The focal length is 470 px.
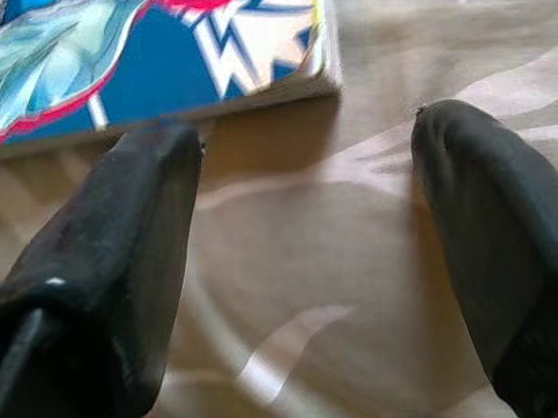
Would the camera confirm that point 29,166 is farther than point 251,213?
Yes

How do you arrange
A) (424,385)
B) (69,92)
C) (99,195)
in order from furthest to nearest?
(69,92)
(424,385)
(99,195)

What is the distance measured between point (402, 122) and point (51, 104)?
9.6 cm

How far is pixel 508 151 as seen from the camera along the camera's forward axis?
0.068 meters

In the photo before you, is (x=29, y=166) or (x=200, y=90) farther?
(x=29, y=166)

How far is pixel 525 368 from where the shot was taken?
0.203 ft

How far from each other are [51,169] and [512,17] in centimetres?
13.5

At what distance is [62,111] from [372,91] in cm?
8.4

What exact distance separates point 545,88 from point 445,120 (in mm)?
33

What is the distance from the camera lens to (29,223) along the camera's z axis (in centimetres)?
14.7

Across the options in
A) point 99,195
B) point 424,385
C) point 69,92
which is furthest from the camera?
point 69,92

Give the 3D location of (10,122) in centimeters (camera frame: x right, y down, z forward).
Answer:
(-7.6, -2.5, 13.4)

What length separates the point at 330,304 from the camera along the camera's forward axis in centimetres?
10.9

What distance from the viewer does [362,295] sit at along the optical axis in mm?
106

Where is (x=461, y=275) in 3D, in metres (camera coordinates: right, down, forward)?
(0.031, 0.011, 0.078)

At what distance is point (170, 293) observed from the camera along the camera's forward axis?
76 millimetres

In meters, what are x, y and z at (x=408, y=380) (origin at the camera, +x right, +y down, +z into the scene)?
(0.028, 0.038, 0.102)

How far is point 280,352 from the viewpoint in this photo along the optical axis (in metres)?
0.114

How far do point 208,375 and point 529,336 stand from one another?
0.278 feet

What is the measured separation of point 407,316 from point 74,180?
10.3 cm

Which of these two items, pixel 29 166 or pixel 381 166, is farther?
pixel 29 166

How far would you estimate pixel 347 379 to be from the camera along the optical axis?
0.108 metres

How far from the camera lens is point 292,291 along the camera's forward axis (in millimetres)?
112
